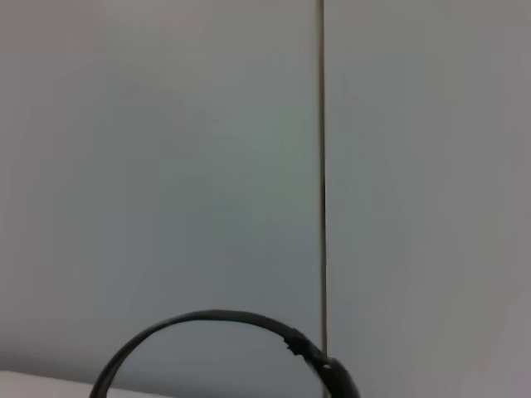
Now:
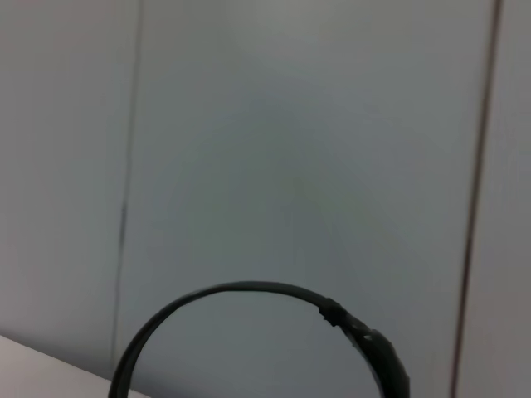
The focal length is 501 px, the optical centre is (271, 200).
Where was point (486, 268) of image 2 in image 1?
[341, 200]
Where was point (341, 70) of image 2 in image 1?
[199, 32]
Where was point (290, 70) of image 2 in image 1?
[151, 34]
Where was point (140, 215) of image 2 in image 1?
[7, 195]
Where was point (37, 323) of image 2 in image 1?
out of view
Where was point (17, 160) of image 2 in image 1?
out of view
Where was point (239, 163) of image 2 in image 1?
[108, 131]
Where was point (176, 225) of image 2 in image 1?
[47, 201]
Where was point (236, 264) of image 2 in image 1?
[115, 231]
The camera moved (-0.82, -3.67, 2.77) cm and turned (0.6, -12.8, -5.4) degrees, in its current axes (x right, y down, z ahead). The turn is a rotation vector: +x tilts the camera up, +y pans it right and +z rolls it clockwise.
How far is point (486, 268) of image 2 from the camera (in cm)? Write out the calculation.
Match in image 1: (341, 200)
Lens distortion: small
With the camera's turn undone = (341, 200) rotated by (-0.6, 12.8, 5.4) degrees = (460, 218)
Shift in y = 218 − 268 = -50 px
Pixels from centre = 218 − 200 = 18 px
Depth = (focal length × move down − pixels from centre × move ahead) / shift = (501 × (-3.67) − 18 × 2.77) / (-50) = (-1838.67 − 49.86) / (-50) = -1888.53 / (-50) = 37.8 cm
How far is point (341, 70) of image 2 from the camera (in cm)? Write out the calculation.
Match in image 1: (199, 32)
Lens distortion: small
With the camera's turn undone = (199, 32) rotated by (-0.6, 12.8, 5.4) degrees = (327, 38)
Shift in y = 38 − 70 = -32 px
Pixels from centre = 38 − 200 = -162 px
Depth = (focal length × move down − pixels from centre × move ahead) / shift = (501 × (-3.67) − (-162) × 2.77) / (-32) = (-1838.67 − (-448.74)) / (-32) = -1389.93 / (-32) = 43.4 cm
